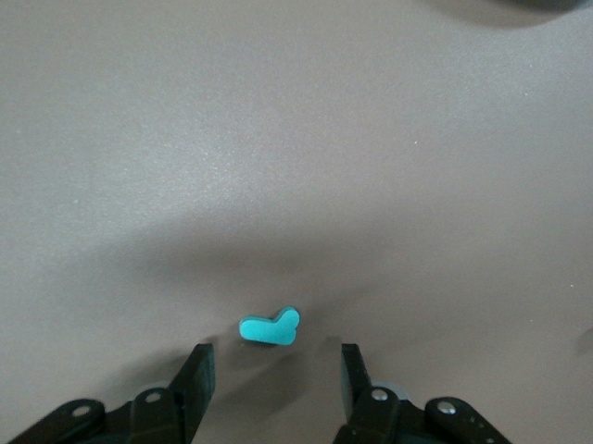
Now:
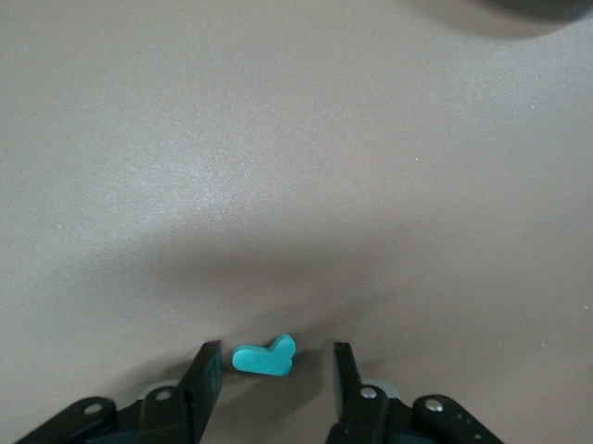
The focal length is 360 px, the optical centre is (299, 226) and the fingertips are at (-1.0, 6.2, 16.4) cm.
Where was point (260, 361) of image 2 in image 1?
[266, 330]
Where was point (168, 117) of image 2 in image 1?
[179, 97]
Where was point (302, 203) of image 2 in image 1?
[306, 182]
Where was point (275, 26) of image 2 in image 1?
[282, 11]
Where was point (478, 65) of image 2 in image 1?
[475, 52]
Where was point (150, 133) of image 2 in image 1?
[161, 114]
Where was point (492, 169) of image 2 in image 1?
[487, 153]
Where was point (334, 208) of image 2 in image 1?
[336, 188]
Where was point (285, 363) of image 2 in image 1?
[290, 333]
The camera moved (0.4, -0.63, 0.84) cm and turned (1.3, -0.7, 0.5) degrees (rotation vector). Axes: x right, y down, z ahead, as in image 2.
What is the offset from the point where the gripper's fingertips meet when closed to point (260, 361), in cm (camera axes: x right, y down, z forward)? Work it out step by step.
Match in image 1: (266, 330)
Lens distortion: small
Without the rotation = (266, 330) rotated by (-1.3, 0.7, -0.5) degrees = (271, 339)
Shift in y = 339 - 361 = -22 px
Pixels from centre = 339 - 226 = 113 px
Depth = (focal length * move down - pixels from centre * move ahead) / shift = (360 * (-0.63) - 113 * 0.84) / (-22) = (-226.8 - 94.92) / (-22) = -321.72 / (-22) = 14.6 cm
Right of the camera = (x - centre x) * depth / focal length = (260 - 299) * 14.6 / 360 = -1.6 cm
Down from the camera = (y - centre y) * depth / focal length = (361 - 226) * 14.6 / 360 = 5.5 cm
Offset = (right, down, depth) - fingertips = (-1.6, 5.5, 14.6) - (-1.0, 6.2, 16.4) = (-0.6, -0.7, -1.8) cm
Would the fingertips close on that exact spot? yes
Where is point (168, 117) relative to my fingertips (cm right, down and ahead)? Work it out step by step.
Match in image 1: (179, 97)
Lens distortion: small
Without the rotation = (179, 97) rotated by (-1.3, 0.7, -0.5) degrees = (184, 108)
Shift in x = 184 - 168 = 16 px
Pixels from centre = 184 - 299 = -115 px
Depth = (focal length * move right - pixels from centre * move ahead) / shift = (360 * 0.4 - (-115) * 0.84) / 16 = (144 - (-96.6)) / 16 = 240.6 / 16 = 15.0 cm
Right of the camera = (x - centre x) * depth / focal length = (168 - 299) * 15.0 / 360 = -5.5 cm
Down from the camera = (y - centre y) * depth / focal length = (117 - 226) * 15.0 / 360 = -4.5 cm
Offset = (right, down, depth) - fingertips = (-5.5, -4.5, 15.0) - (-1.0, 6.2, 16.4) = (-4.5, -10.7, -1.4) cm
Would the fingertips close on that exact spot? no
